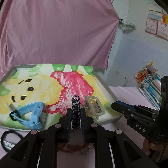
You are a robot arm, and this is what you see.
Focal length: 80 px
Relative to the camera, the tray at pixel 104,84 sits at a depth of 11 inches.
The distance from the camera to the black-and-white striped hair clip at pixel 75,111 is 5 inches.
Along the camera's viewing axis, the surface at 42,79 is 10 inches out.
From the camera, the surface at 95,89 is more distant than the surface at 28,102 by 5 inches.
The distance of the black-and-white striped hair clip at pixel 75,111 from the tray at pixel 104,84 is about 8 inches.
